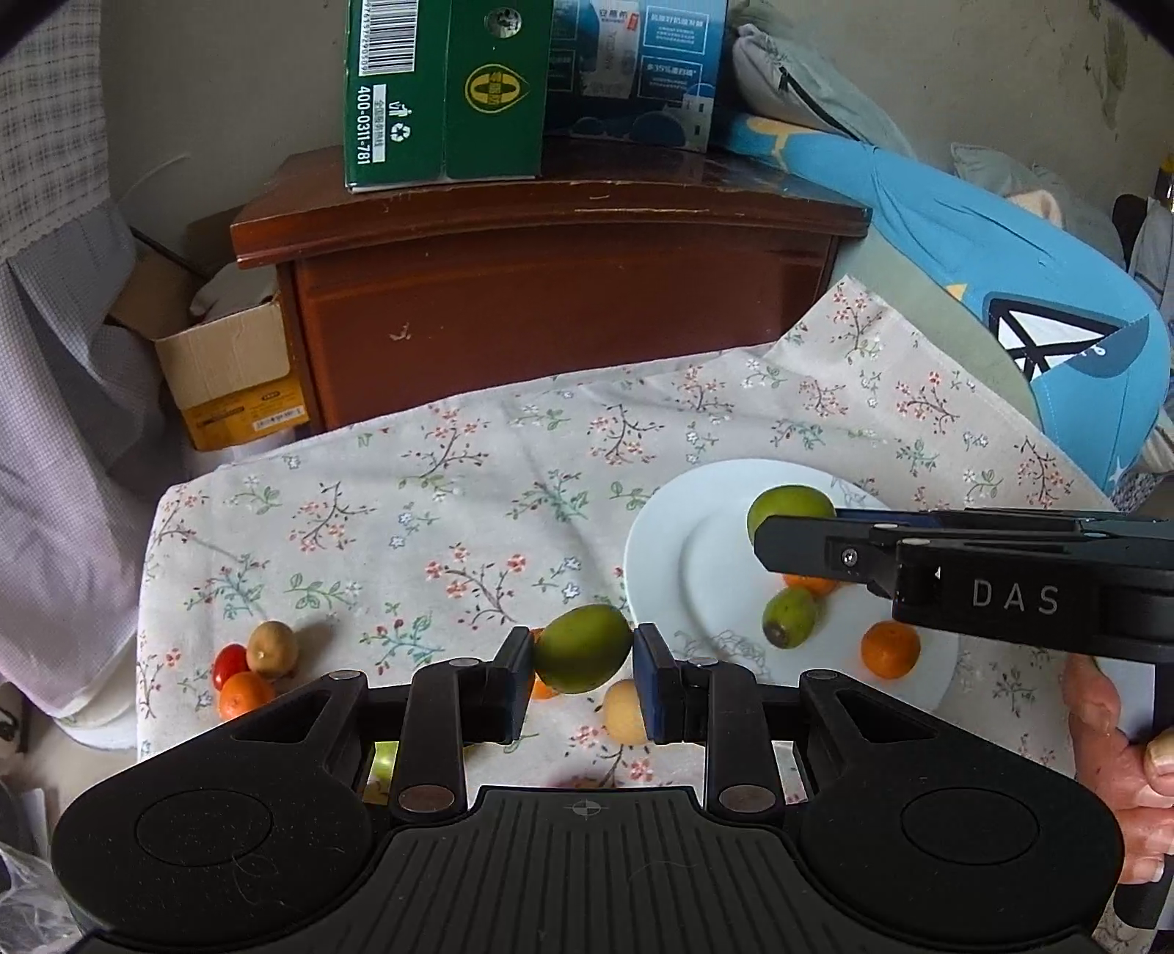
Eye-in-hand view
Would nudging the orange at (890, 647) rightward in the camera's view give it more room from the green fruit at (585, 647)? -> Yes.
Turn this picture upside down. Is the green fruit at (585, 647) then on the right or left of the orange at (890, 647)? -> Right.
